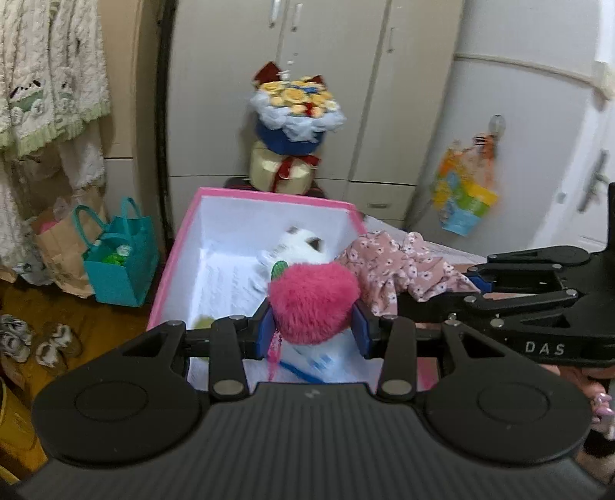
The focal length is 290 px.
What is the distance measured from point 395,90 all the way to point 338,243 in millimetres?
818

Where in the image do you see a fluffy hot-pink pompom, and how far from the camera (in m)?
[313,302], 0.133 m

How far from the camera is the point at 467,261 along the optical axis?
524 millimetres

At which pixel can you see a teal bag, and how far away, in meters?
(119,265), 0.699 meters

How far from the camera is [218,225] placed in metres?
0.37

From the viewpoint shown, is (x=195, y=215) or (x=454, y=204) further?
(x=454, y=204)

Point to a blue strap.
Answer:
(300, 371)

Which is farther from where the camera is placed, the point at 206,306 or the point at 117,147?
the point at 117,147

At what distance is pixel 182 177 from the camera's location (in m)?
0.93

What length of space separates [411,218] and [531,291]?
1203 millimetres

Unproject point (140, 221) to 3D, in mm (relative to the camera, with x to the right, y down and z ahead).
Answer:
(-593, -54, 874)

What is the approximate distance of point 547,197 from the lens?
583 millimetres

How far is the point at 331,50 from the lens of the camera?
80.4 centimetres

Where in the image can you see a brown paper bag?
(57, 250)

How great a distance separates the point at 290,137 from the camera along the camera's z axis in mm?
683

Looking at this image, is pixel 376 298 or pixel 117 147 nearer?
pixel 376 298

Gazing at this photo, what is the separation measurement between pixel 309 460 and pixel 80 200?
1.09 metres

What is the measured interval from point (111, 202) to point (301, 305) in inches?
47.81

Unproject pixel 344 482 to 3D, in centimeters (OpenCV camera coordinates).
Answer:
(0.6, 4.1, 3.4)

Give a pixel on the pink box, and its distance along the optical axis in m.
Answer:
(180,239), 0.257 m

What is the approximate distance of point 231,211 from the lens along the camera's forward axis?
1.182 ft

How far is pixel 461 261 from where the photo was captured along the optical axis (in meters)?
0.52
